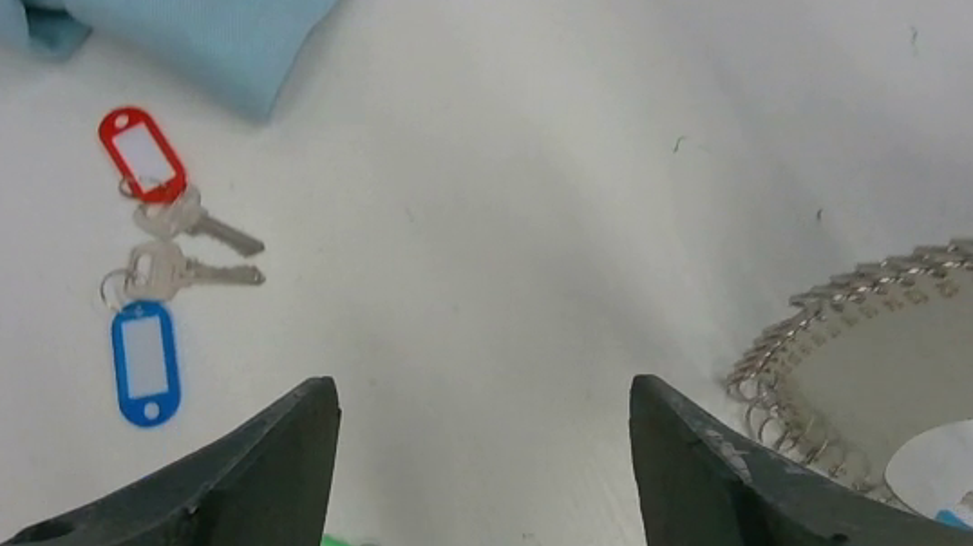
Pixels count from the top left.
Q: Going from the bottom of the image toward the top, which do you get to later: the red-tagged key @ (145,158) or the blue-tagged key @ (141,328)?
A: the red-tagged key
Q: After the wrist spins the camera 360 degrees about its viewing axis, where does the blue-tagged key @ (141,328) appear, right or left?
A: left
